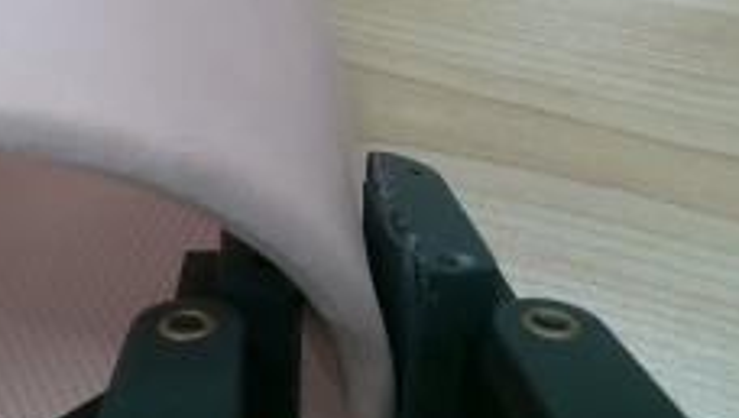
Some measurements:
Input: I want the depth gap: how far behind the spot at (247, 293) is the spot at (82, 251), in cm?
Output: 6.4 cm
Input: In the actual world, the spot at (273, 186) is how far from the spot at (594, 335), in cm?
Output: 3.6 cm
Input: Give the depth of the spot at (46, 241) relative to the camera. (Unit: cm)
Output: 14.0 cm
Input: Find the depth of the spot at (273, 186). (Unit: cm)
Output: 7.5 cm
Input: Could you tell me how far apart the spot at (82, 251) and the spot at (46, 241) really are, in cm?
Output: 0.8 cm
